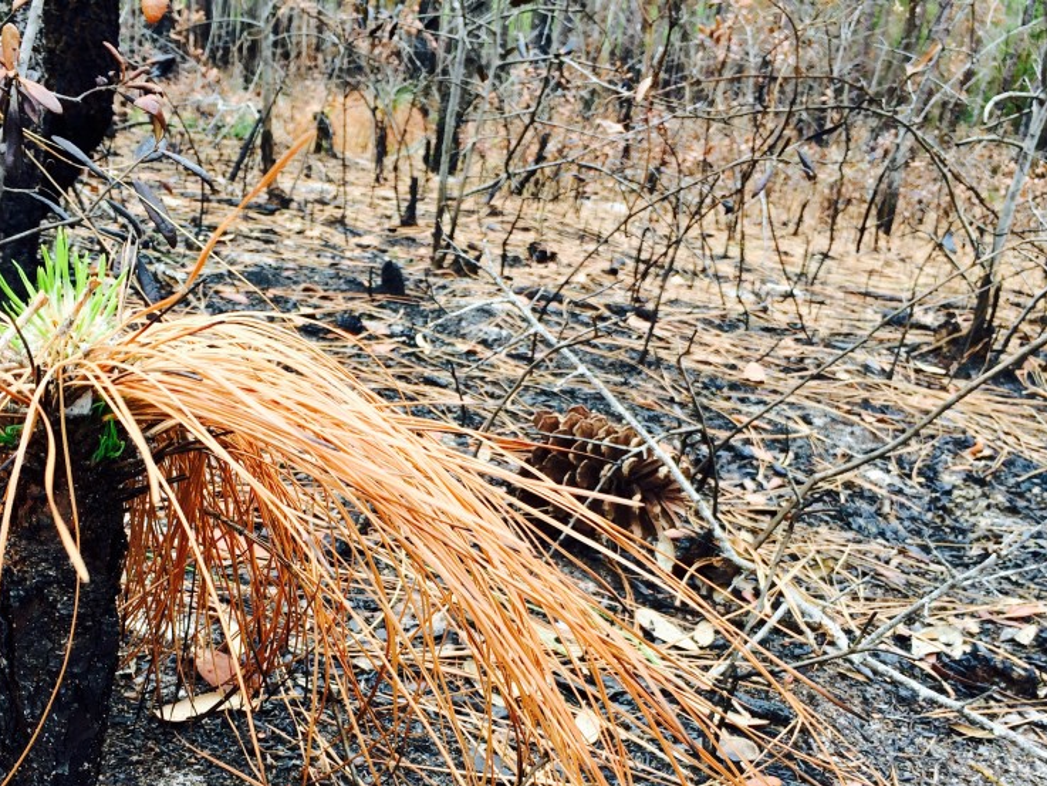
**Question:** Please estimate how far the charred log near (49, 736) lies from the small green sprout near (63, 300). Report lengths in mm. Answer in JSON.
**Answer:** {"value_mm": 200}

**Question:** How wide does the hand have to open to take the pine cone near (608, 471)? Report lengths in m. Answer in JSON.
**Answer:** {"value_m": 0.077}

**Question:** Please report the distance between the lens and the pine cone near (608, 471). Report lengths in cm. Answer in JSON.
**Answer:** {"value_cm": 100.8}

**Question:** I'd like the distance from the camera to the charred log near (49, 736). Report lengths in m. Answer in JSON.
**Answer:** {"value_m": 0.591}

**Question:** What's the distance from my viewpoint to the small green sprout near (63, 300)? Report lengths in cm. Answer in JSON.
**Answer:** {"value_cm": 56.7}

